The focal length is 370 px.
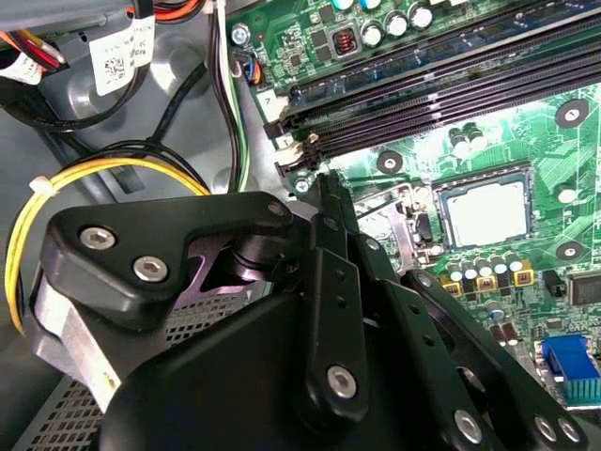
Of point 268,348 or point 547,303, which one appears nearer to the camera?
point 268,348

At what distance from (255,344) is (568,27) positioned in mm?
149

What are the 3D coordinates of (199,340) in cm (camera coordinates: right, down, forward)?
(-1.8, 2.1, 6.7)

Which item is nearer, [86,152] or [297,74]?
[297,74]

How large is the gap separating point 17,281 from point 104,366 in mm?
102

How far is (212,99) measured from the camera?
17.8cm

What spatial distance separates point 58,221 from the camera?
0.234ft

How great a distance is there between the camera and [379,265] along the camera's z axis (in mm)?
120

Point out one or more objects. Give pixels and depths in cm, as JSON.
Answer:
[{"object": "cpu", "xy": [486, 211], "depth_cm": 17.6}]

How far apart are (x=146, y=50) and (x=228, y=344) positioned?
81 millimetres

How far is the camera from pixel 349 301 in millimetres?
87

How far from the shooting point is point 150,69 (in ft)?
0.570

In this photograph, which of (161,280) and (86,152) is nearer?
(161,280)

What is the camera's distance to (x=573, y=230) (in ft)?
0.596

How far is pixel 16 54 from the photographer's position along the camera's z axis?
0.106 meters

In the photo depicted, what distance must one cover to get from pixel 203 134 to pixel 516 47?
5.57 inches

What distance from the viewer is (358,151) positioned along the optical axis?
0.173 m

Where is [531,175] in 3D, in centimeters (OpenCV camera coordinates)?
(10.3, -2.1, 16.4)
